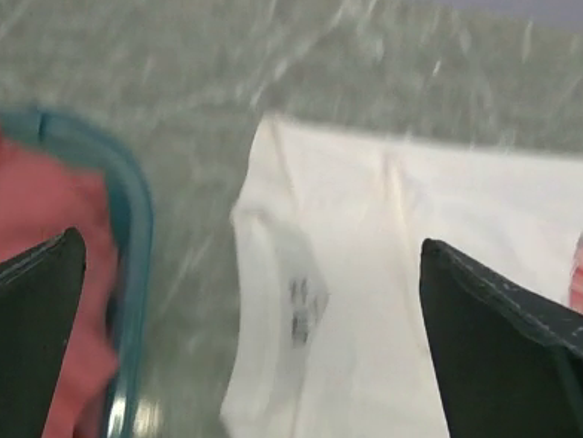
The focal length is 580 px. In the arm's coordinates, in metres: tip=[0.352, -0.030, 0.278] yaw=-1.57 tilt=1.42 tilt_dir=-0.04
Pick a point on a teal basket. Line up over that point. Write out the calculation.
Teal basket: pixel (58, 134)
Spot straight below the gripper: (174, 413)
Gap right in the image ≈ -0.091 m
Gap up in the image ≈ 0.146 m
Image right, in the arm's axes = (cos(yaw), sin(yaw)) = (cos(-1.57), sin(-1.57)) = (0.001, -1.000)
Image up, in the arm's axes = (-sin(yaw), cos(yaw)) = (1.000, 0.001)
Move = gap right · image right + gap up · image up = -0.091 · (0.001, -1.000) + 0.146 · (1.000, 0.001) = (0.146, 0.091) m
Target = tip + move = (0.352, -0.030) + (0.146, 0.091) = (0.498, 0.061) m
Length of the move = √(0.146² + 0.091²) = 0.172 m
Lined up to begin with (within 0.02 m)? 0.172 ≥ 0.02, so no
